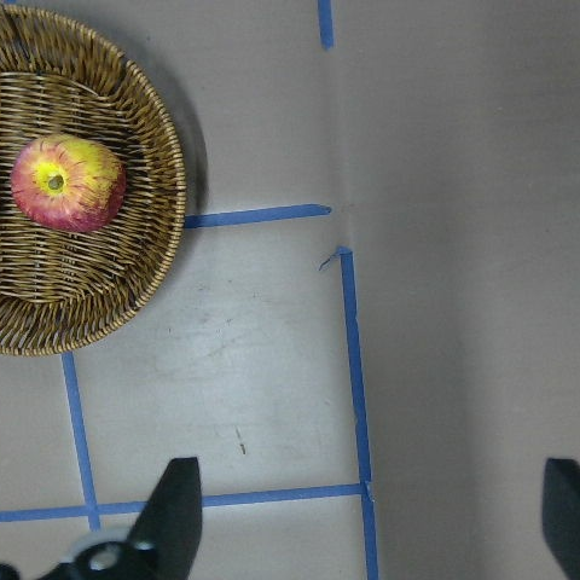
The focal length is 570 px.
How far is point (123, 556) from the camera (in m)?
0.102
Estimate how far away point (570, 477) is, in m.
0.125
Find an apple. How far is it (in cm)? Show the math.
Location: (67, 178)
Edge pixels: (57, 228), (78, 137)
Span in pixels = sqrt((78 - 57)^2 + (228 - 137)^2) = 93 px
Actual span ≈ 6.3 cm
Depth = focal length * actual span / span in pixels = 570 * 6.3 / 93 = 38.6 cm
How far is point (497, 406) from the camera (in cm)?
46.5
